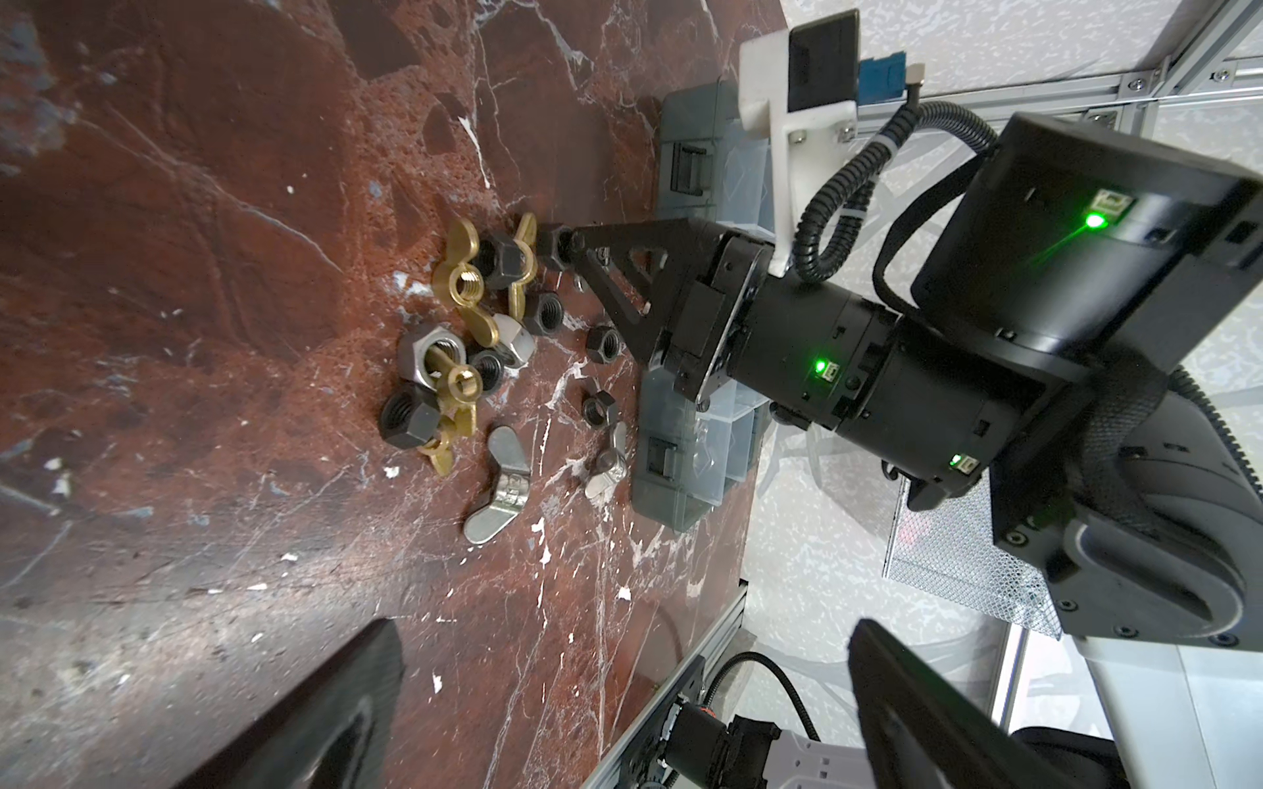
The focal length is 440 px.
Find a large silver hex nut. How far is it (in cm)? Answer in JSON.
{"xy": [515, 346], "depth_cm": 19.6}
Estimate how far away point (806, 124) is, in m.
0.178
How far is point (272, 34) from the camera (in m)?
0.129
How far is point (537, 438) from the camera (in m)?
0.255
